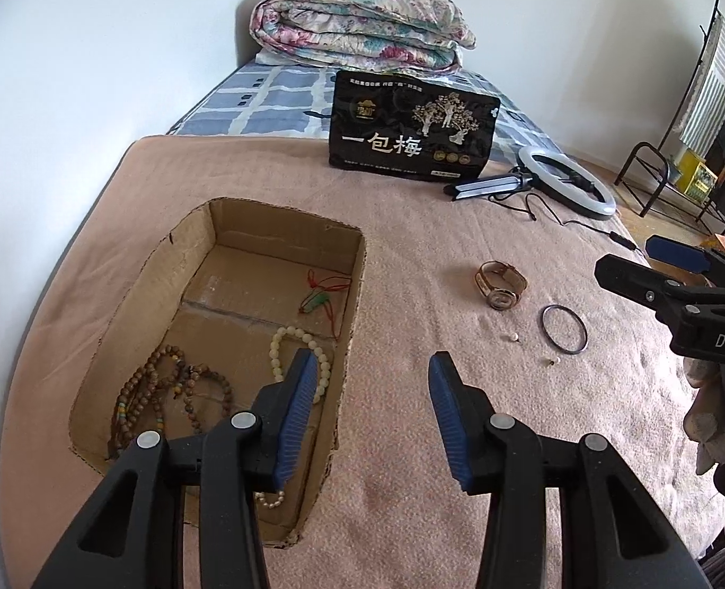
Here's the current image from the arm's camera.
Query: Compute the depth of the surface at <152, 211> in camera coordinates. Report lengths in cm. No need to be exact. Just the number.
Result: 35
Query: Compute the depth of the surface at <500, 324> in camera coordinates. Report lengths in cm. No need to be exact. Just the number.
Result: 33
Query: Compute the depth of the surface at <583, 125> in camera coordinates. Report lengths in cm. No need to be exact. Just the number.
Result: 148
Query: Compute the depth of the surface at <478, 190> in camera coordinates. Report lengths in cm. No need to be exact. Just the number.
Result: 46
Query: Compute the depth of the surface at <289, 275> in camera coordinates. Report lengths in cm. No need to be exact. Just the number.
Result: 32
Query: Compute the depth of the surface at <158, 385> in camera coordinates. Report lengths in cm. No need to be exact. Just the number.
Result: 22
